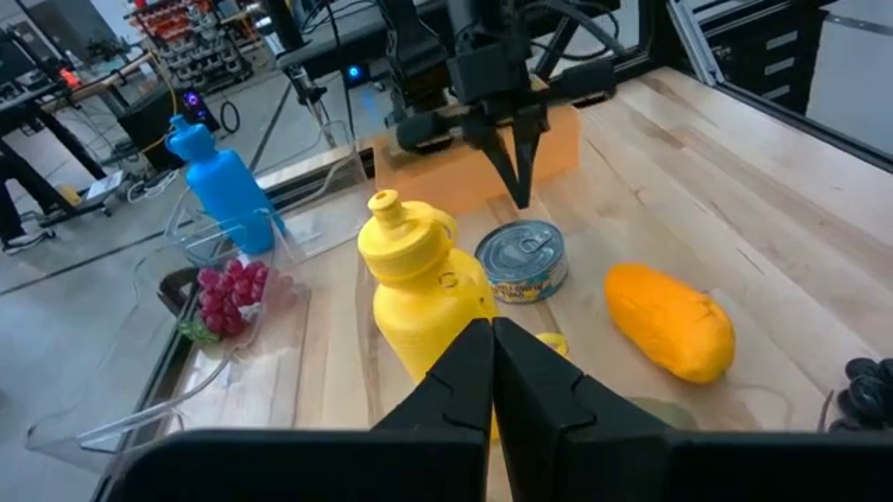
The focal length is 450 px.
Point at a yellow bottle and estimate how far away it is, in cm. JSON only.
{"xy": [433, 293], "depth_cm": 24.9}
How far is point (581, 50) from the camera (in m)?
0.843
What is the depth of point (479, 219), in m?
0.543
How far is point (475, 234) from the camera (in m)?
0.520
